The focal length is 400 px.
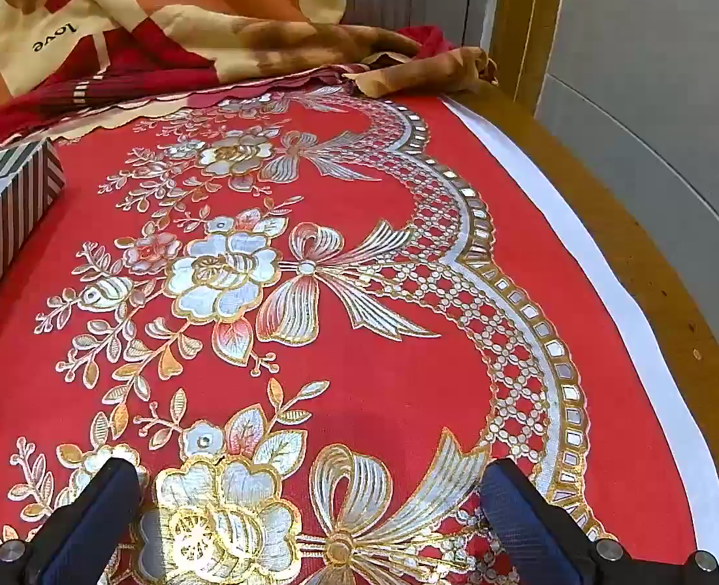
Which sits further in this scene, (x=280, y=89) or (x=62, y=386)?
(x=280, y=89)

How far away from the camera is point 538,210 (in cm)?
21.9

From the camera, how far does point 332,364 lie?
13.4 cm

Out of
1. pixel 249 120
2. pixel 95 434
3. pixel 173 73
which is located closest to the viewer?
pixel 95 434

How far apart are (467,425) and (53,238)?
0.720 feet

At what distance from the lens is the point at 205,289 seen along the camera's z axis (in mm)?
153

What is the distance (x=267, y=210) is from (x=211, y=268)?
46 mm

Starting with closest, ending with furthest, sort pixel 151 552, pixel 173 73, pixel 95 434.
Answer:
pixel 151 552
pixel 95 434
pixel 173 73

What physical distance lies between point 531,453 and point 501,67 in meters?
0.669

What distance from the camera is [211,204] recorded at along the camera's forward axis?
0.635 feet

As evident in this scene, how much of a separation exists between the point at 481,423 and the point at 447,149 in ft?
0.639

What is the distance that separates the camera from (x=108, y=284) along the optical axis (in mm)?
151

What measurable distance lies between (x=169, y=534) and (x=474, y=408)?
0.340 feet

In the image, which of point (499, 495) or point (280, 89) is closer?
point (499, 495)

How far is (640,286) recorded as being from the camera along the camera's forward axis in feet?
0.605

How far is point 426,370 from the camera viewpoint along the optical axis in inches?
5.36

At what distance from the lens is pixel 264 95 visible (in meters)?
0.313

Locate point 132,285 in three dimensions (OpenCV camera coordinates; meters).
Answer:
(-0.095, -0.005, 0.151)

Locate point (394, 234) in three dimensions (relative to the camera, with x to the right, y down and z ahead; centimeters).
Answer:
(1.6, -2.7, 18.6)

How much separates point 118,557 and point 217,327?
0.087 meters

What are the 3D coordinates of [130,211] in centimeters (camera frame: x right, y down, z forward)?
(-12.0, -4.7, 18.8)

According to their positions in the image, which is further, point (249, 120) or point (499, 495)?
point (249, 120)

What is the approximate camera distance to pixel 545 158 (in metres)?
0.270
